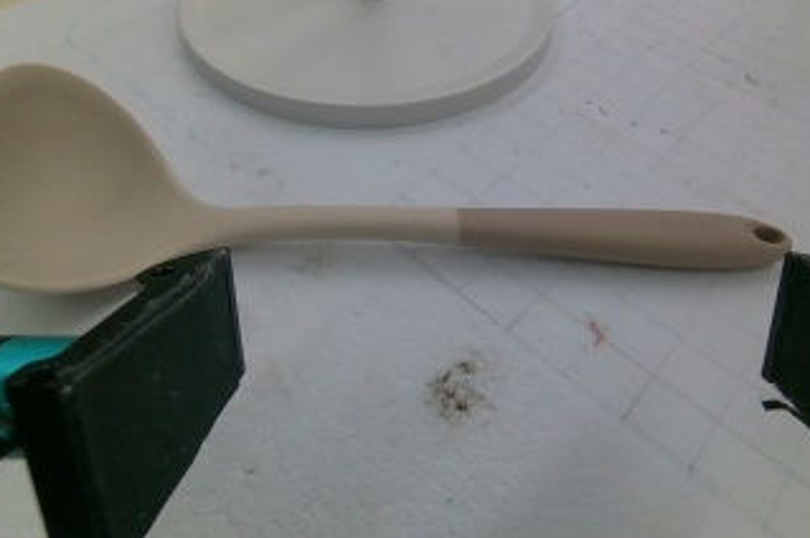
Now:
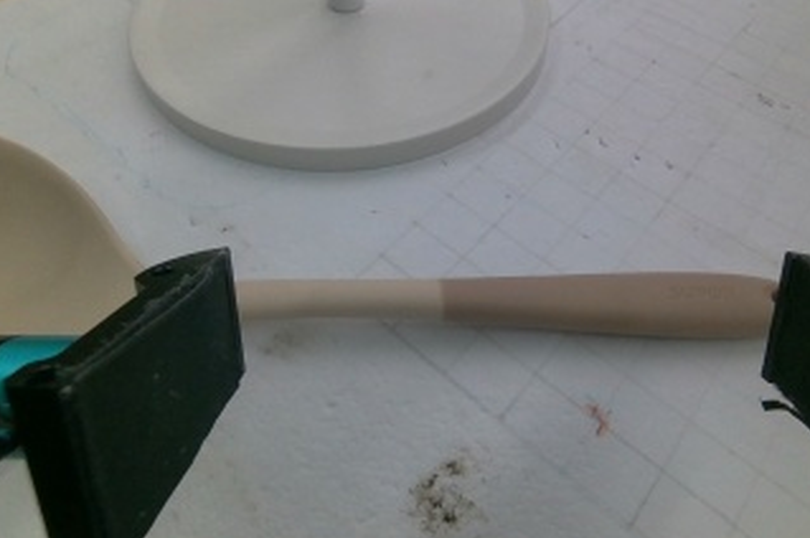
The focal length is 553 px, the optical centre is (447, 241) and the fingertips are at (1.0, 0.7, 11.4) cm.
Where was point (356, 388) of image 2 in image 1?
[379, 302]
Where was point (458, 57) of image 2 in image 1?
[472, 37]
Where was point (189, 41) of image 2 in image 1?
[232, 19]
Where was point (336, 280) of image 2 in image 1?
[363, 206]
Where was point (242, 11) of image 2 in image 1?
out of view
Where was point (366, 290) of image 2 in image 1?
[390, 215]
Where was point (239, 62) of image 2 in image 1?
[277, 36]
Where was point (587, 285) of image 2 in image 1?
[588, 217]
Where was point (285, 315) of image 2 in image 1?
[315, 235]
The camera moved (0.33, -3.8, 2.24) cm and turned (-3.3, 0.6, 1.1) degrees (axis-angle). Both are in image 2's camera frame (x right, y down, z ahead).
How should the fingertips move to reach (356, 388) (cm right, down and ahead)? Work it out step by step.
Same point in image 1: (379, 302)
Lens distortion: small
Corrected for the turn = (379, 302) rotated by (3.3, -0.6, -1.1) degrees = (374, 271)
Disparity in y = 271 - 388 = -117 px
Pixels from centre = 271 - 241 = 30 px
Depth = (focal length × move down - pixels from centre × move ahead) / disparity = (553 × (-3.8) - 30 × 2.24) / (-117) = (-2101.4 - 67.2) / (-117) = -2168.6 / (-117) = 18.5 cm
Right of the camera = (x - centre x) × depth / focal length = (356 - 447) × 18.5 / 553 = -3.0 cm
Down from the camera = (y - centre y) × depth / focal length = (388 - 241) × 18.5 / 553 = 4.9 cm
Offset = (right, down, depth) - fingertips = (-3.0, 4.9, 18.5) - (1.0, 0.7, 11.4) = (-4.0, 4.2, 7.1) cm
Would the fingertips close on that exact spot? no
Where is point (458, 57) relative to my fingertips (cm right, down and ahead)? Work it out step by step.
Same point in image 1: (472, 37)
Lens distortion: small
Corrected for the turn = (472, 37) rotated by (3.3, -0.6, -1.1) degrees = (462, 0)
Disparity in y = 0 - 57 = -57 px
Pixels from centre = 0 - 241 = -241 px
Depth = (focal length × move down - pixels from centre × move ahead) / disparity = (553 × (-3.8) - (-241) × 2.24) / (-57) = (-2101.4 - (-539.84)) / (-57) = -1561.56 / (-57) = 27.4 cm
Right of the camera = (x - centre x) × depth / focal length = (458 - 447) × 27.4 / 553 = 0.5 cm
Down from the camera = (y - centre y) × depth / focal length = (57 - 241) × 27.4 / 553 = -9.1 cm
Offset = (right, down, depth) - fingertips = (0.5, -9.1, 27.4) - (1.0, 0.7, 11.4) = (-0.5, -9.8, 16.0) cm
Would the fingertips close on that exact spot? no
